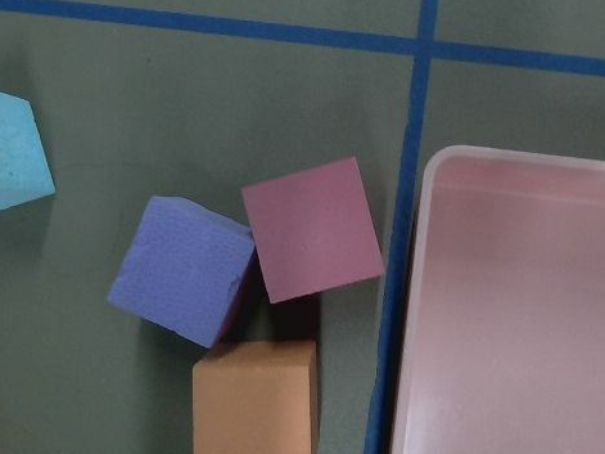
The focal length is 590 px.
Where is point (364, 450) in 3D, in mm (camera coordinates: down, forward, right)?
(132, 353, 36)

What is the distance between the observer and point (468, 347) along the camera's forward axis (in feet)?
1.149

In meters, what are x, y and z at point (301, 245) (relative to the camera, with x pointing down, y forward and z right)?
(0.009, 0.289, -0.001)

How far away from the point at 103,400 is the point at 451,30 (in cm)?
30.8

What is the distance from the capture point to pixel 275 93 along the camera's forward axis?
368 mm

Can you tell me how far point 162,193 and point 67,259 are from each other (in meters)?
0.074

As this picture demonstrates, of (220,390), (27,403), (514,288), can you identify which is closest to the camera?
(220,390)

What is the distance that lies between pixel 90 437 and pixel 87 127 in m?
0.191

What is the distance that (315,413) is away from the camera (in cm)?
31.8

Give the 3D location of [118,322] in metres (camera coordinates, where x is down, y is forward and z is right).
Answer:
(0.058, 0.365, -0.112)

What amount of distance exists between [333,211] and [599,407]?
0.202 m

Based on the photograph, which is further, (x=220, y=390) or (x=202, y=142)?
(x=202, y=142)

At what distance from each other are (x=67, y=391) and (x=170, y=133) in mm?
172

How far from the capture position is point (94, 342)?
14.58 inches

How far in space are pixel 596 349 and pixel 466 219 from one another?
0.350 feet

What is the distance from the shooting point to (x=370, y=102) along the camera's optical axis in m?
0.361

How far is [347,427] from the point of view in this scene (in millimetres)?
353

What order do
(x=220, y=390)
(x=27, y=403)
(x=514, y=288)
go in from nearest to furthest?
1. (x=220, y=390)
2. (x=514, y=288)
3. (x=27, y=403)

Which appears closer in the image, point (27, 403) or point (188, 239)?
point (188, 239)

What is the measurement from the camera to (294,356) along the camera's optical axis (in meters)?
0.310

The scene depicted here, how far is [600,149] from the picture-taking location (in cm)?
35.0

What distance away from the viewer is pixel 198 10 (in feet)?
1.223

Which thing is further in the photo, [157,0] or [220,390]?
[157,0]
